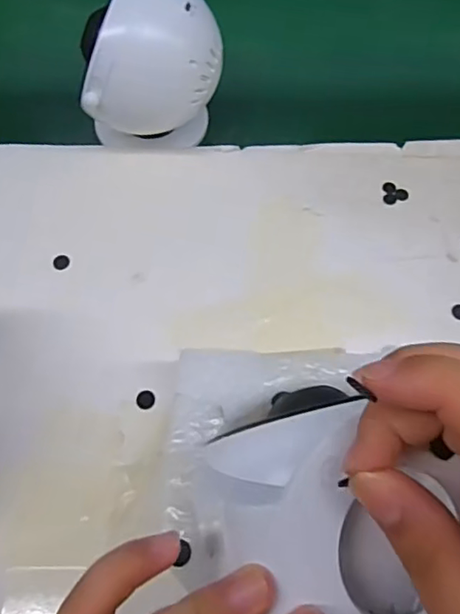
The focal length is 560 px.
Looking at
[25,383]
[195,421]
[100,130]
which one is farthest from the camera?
[100,130]

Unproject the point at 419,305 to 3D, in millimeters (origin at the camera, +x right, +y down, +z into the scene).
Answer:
(122, -3, 363)

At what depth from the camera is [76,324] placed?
0.356m

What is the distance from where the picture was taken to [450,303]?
361 mm

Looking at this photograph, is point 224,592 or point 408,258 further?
point 408,258

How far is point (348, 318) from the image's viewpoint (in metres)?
0.363

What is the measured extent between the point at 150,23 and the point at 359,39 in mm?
910

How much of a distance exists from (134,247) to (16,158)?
10.9 centimetres

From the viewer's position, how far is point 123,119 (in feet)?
1.151

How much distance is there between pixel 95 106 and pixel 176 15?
0.251 feet

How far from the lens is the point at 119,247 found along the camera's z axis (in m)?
0.373

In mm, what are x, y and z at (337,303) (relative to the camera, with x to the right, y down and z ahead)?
(69, -4, 366)

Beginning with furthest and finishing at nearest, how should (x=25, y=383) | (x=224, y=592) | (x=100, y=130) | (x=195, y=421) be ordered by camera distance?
(x=100, y=130)
(x=25, y=383)
(x=195, y=421)
(x=224, y=592)

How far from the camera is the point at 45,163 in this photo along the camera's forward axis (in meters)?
0.385

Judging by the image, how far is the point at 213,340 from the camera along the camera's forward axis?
1.154 feet

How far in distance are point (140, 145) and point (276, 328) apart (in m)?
0.179

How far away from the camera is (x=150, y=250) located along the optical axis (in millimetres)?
372

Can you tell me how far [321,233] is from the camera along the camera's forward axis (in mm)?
382

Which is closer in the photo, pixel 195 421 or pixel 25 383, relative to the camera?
pixel 195 421

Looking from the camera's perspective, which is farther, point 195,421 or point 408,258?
point 408,258

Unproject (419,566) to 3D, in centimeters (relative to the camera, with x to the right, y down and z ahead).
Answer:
(5.2, 6.8, 16.6)

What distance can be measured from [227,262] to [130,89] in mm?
126

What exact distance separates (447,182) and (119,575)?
1.059ft
